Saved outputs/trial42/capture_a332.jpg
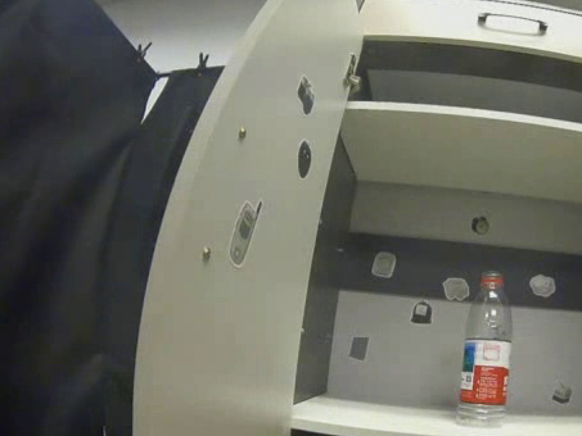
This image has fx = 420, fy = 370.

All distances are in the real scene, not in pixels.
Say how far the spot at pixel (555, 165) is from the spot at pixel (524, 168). 5.2 cm
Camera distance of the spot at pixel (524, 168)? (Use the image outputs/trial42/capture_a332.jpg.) 58.3 cm
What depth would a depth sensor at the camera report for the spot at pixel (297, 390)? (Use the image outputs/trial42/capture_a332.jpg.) 49.3 cm
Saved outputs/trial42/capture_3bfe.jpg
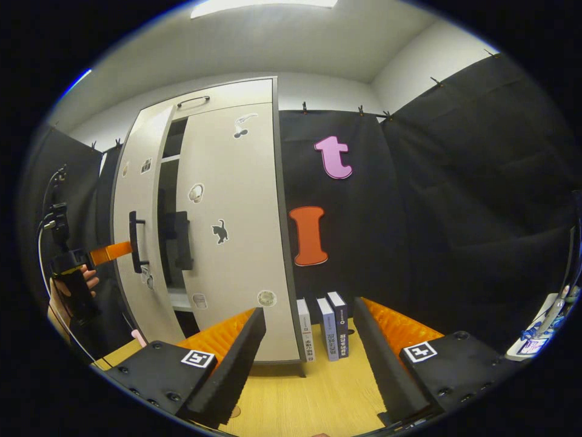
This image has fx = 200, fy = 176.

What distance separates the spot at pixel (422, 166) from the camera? 80.6 cm
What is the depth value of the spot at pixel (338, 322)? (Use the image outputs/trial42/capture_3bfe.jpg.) 57.6 cm
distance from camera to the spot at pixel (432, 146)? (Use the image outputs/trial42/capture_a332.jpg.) 60.3 cm
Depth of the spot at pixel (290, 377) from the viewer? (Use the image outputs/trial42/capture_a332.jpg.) 40.3 cm
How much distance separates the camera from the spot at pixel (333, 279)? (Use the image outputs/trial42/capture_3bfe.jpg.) 90.0 cm
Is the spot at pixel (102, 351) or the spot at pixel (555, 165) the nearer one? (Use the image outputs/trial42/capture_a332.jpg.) the spot at pixel (555, 165)
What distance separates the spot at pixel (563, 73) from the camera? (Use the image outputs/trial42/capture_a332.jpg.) 53.0 cm
